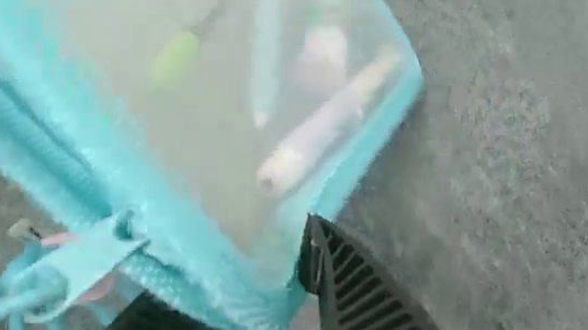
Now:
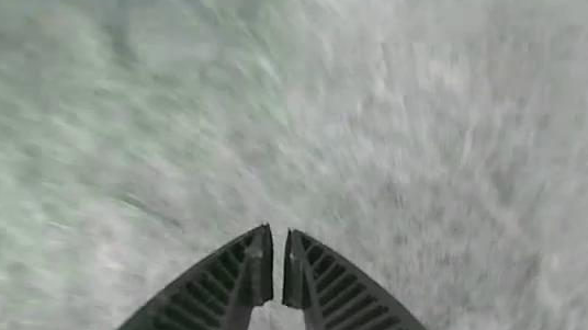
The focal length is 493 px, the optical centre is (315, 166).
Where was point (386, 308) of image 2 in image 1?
on the gripper
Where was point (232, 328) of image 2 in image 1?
on the gripper
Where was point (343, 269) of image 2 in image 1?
on the gripper
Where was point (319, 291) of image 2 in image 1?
on the gripper
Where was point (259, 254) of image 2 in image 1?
on the gripper
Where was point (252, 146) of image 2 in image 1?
out of view
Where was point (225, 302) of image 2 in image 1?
on the gripper
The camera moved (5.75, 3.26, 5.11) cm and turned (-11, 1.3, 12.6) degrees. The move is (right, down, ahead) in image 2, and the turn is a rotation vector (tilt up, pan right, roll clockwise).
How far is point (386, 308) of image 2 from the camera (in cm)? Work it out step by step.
Match in image 1: it moves with the camera, so can't triangulate
Estimated depth ≈ 9.8 cm
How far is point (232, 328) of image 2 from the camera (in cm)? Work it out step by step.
Match in image 1: it moves with the camera, so can't triangulate
Estimated depth ≈ 9.5 cm
